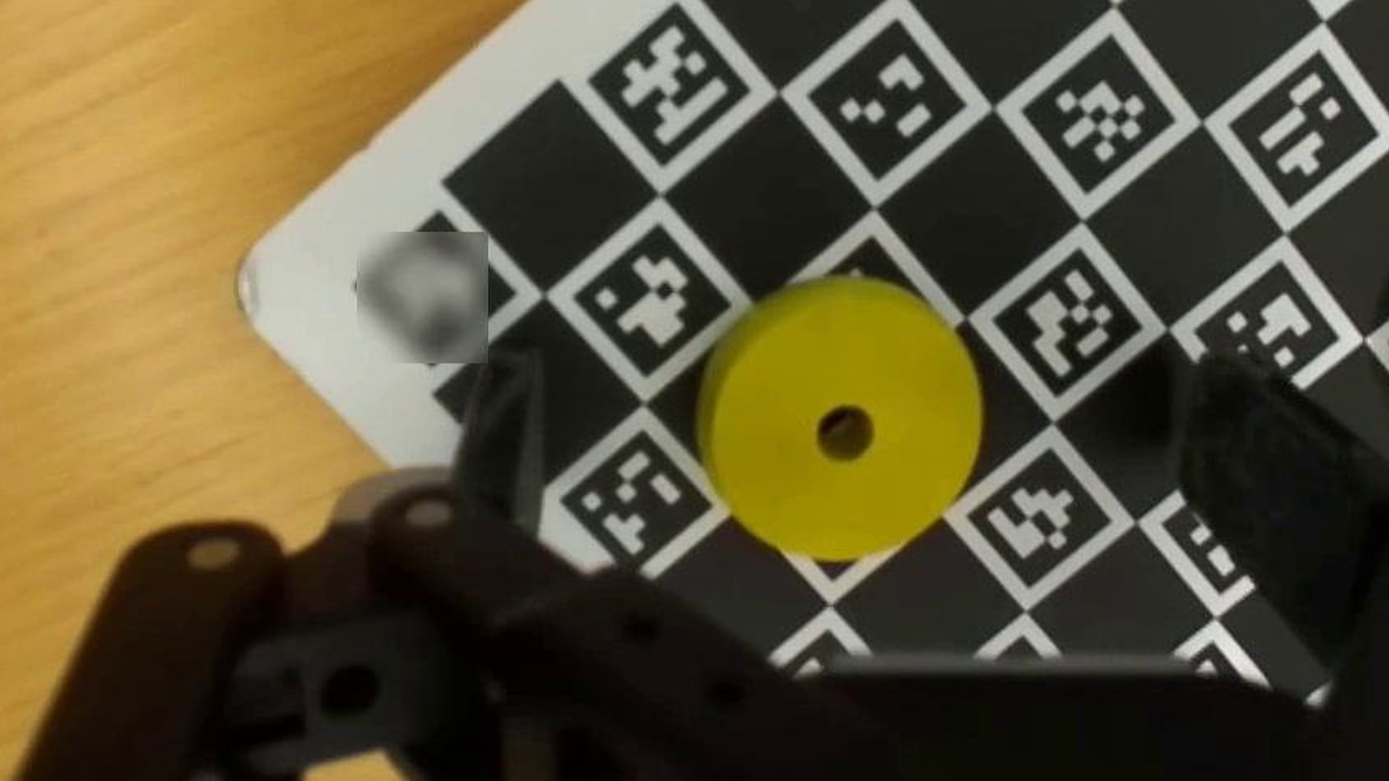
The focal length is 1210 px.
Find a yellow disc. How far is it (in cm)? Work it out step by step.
Location: (839, 410)
Opposite edges: (739, 519), (939, 319)
Span in the image = √((939 - 739)² + (519 - 319)²) = 283 px
Physical span ≈ 3.6 cm
Distance = focal length × physical span / span in the image = 1210 × 3.6 / 283 = 15.4 cm
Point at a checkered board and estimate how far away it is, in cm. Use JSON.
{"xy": [1144, 2], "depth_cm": 15.5}
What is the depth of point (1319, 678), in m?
0.177
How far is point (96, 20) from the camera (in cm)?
16.6
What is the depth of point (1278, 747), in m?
0.087
